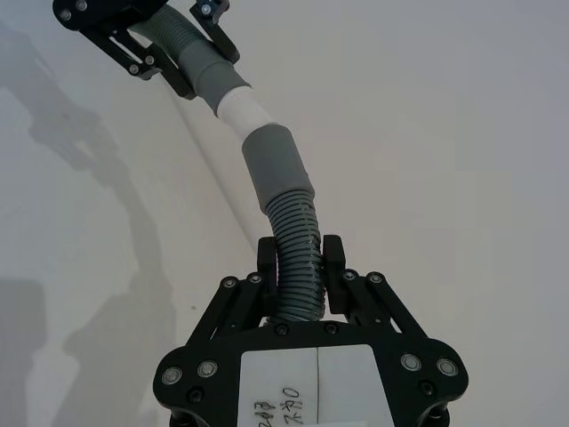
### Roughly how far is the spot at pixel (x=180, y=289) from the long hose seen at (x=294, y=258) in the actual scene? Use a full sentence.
Between the spot at pixel (x=180, y=289) and the long hose seen at (x=294, y=258), the distance is 0.197 meters.

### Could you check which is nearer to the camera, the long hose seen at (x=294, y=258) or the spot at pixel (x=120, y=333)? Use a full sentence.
Comparing the long hose seen at (x=294, y=258) with the spot at pixel (x=120, y=333), the nearer to the camera is the long hose seen at (x=294, y=258).

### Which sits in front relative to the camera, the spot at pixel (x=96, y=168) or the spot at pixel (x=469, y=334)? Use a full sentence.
The spot at pixel (x=96, y=168) and the spot at pixel (x=469, y=334) differ in depth, and the closer of them is the spot at pixel (x=96, y=168).

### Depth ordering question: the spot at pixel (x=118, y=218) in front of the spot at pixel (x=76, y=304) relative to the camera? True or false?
False

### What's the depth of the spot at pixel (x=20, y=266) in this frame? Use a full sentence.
The distance from the camera to the spot at pixel (x=20, y=266) is 0.240 meters.

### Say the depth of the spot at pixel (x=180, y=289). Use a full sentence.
The camera is separated from the spot at pixel (x=180, y=289) by 0.326 meters.

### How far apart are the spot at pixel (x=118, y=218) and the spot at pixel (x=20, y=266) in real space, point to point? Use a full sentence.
The straight-line distance between the spot at pixel (x=118, y=218) and the spot at pixel (x=20, y=266) is 0.091 meters.

